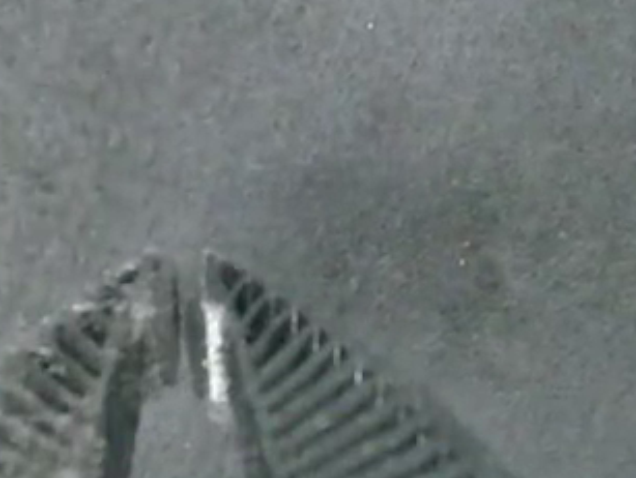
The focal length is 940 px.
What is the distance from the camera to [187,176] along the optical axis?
0.507ft

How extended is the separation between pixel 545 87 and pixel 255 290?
0.233 ft

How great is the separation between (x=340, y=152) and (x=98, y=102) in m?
0.041

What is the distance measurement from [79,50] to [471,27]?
0.217 feet

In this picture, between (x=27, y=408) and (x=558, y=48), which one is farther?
(x=558, y=48)

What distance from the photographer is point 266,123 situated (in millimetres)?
156

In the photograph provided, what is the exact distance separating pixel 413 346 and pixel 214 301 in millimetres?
56

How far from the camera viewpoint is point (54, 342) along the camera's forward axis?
0.353 feet

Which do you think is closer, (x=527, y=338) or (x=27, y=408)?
(x=27, y=408)

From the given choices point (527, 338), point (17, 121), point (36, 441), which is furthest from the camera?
point (527, 338)

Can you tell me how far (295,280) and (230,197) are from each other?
18 millimetres

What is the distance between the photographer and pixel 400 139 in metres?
0.161

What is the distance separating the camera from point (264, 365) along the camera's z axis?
110mm

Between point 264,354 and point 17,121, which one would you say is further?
point 17,121

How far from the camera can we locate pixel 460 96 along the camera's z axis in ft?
0.532

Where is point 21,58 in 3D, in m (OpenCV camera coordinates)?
(-0.047, -0.029, 0.145)

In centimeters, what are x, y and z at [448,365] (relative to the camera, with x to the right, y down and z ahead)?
(2.3, 2.2, 17.1)

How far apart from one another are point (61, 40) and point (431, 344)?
0.082 meters

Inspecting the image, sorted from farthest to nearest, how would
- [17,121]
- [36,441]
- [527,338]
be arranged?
[527,338] > [17,121] > [36,441]

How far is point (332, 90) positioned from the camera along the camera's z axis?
157 mm

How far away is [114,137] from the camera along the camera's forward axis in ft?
0.495

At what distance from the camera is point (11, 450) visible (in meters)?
0.092

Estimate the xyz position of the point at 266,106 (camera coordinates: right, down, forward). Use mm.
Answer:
(-9, -22, 155)
